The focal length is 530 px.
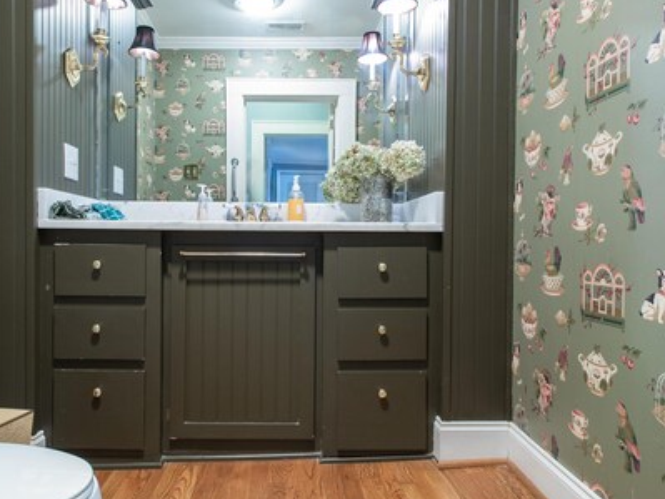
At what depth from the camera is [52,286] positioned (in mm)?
1696

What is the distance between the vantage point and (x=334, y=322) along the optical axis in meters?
1.82

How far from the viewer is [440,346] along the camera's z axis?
1.86m

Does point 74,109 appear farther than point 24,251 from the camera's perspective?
Yes

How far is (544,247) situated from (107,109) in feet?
6.04

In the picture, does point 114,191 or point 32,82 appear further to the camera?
point 114,191

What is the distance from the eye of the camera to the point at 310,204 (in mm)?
2285

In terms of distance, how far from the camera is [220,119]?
7.43 feet

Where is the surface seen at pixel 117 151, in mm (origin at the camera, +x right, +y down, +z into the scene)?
(-953, -434, 2269)

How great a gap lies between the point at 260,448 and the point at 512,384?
909 millimetres

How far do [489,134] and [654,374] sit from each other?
3.20ft

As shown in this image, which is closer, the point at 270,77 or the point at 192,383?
the point at 192,383

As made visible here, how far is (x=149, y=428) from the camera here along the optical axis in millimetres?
1741

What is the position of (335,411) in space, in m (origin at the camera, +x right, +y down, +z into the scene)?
(0.01, 0.56, 1.83)

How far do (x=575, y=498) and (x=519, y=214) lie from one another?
0.86 metres

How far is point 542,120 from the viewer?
165 cm

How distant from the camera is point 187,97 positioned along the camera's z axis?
7.47ft

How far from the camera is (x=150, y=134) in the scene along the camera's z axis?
7.44ft

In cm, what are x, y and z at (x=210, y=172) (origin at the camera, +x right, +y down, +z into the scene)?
(-53, -33, 226)

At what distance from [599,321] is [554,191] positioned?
1.35 ft

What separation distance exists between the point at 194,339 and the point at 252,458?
0.47m
